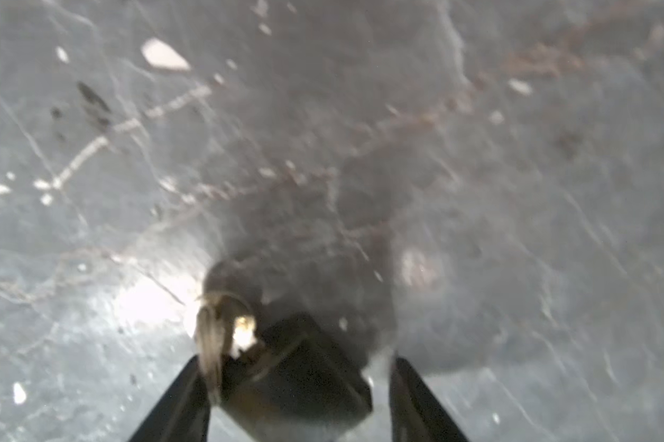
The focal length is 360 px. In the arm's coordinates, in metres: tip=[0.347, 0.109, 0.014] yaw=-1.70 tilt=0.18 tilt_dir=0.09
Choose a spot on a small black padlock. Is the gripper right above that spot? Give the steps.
Small black padlock: pixel (296, 389)
Spot straight below the gripper: (296, 373)
Error right in the picture ≈ 0.000 m
Error up in the picture ≈ 0.000 m
Picture right, in the arm's axes = (cos(yaw), sin(yaw)) = (cos(-1.70), sin(-1.70)) = (-0.129, -0.992)
Picture up, in the arm's axes = (-sin(yaw), cos(yaw)) = (0.992, -0.129)
Move = error right × picture right + error up × picture up = 0.000 × (-0.129, -0.992) + 0.000 × (0.992, -0.129) = (0.000, 0.000) m
Target = tip + move = (0.347, 0.109) + (0.000, 0.000) = (0.347, 0.109) m
Length of the move = √(0.000² + 0.000²) = 0.000 m
Lined up (within 0.02 m)? 0.000 < 0.02, so yes
